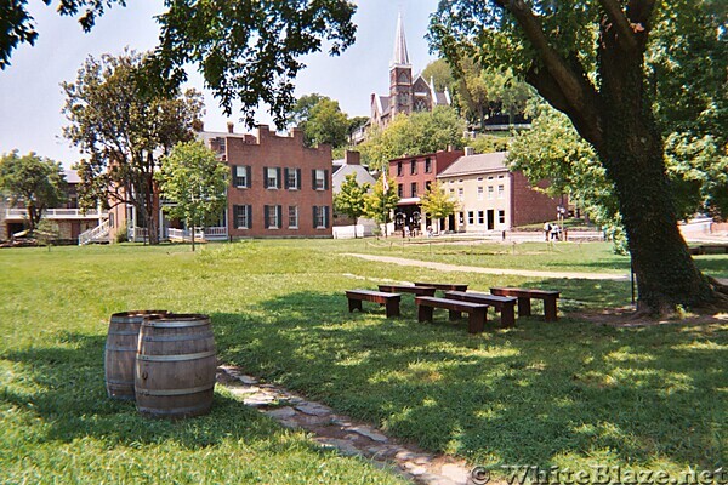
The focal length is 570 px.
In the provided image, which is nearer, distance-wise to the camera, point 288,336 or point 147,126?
point 288,336

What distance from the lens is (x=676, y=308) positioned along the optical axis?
866cm

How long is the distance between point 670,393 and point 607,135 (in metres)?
5.18

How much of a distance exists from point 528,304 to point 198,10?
7.18 m

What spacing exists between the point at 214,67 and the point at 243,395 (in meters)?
6.70

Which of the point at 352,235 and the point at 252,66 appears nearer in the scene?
the point at 252,66

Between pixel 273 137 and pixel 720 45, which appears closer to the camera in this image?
pixel 720 45

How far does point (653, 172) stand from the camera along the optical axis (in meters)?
8.78

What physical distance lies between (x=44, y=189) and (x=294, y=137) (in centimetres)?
2854

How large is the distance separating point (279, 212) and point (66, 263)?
2640 centimetres

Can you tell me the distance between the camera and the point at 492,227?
189 feet

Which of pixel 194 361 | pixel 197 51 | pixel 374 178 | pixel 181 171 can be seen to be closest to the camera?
pixel 194 361

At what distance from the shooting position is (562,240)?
4172 cm

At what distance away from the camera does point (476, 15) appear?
10461mm

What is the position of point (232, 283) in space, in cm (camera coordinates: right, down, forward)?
(-342, 106, 1487)

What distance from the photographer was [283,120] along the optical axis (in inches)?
449

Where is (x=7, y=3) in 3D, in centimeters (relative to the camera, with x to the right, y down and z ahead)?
(-372, -250, 598)

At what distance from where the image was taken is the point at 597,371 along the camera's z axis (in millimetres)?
5672

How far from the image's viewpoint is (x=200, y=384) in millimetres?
4570

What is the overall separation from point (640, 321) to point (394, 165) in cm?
5955

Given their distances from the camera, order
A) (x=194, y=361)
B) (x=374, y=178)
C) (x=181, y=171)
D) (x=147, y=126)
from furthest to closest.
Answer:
(x=374, y=178), (x=147, y=126), (x=181, y=171), (x=194, y=361)

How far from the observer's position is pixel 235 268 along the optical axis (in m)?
18.3

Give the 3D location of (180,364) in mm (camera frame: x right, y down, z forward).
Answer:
(-1445, 958, 4496)
